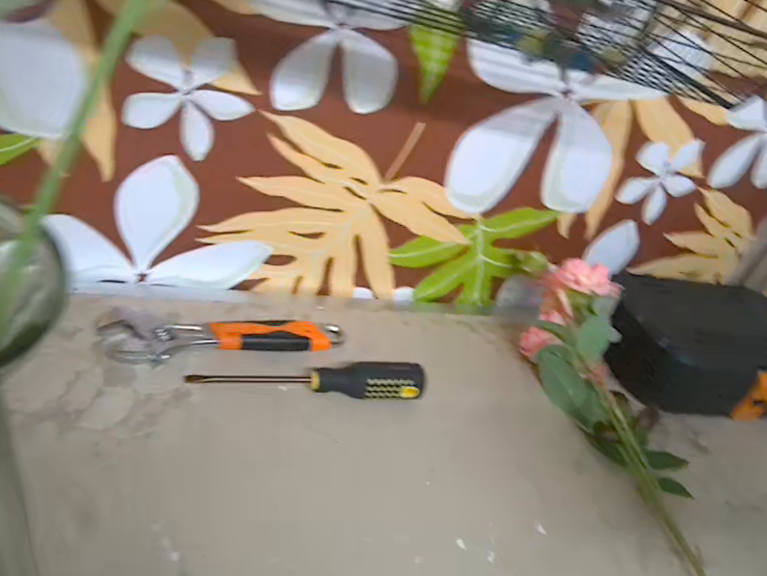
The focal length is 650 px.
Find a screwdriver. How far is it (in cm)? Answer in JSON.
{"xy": [367, 379], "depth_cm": 50.7}
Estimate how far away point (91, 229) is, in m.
0.539
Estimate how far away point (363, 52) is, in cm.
51.8
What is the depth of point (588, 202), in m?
0.683
